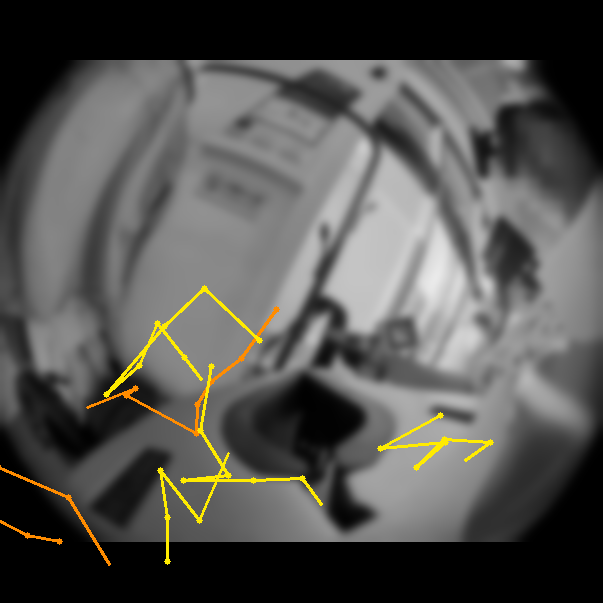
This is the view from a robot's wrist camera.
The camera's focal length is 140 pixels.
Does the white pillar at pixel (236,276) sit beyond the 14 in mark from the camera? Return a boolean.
True
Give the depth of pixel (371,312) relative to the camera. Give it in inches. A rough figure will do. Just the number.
44
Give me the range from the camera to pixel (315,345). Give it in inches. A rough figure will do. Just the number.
42
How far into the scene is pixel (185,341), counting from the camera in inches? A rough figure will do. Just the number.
18
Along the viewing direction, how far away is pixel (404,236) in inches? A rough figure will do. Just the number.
40
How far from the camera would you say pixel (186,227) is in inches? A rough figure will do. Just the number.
15
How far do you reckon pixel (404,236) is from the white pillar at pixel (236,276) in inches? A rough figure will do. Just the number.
53
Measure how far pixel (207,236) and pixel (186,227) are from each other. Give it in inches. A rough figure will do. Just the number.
4
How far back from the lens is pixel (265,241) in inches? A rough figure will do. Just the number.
18
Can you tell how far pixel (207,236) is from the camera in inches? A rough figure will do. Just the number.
16
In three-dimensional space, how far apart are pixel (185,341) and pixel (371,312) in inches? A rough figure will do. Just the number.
49
